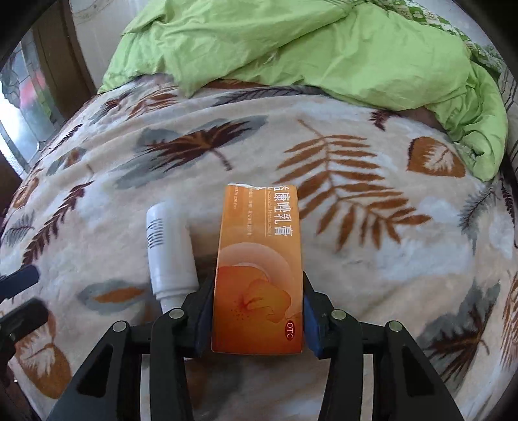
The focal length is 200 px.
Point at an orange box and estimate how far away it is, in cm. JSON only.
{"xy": [258, 293], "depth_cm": 9.4}
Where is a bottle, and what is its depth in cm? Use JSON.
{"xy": [170, 249], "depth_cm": 11.2}
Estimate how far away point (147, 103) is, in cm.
27.6
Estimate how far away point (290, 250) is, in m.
0.102
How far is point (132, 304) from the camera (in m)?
0.114
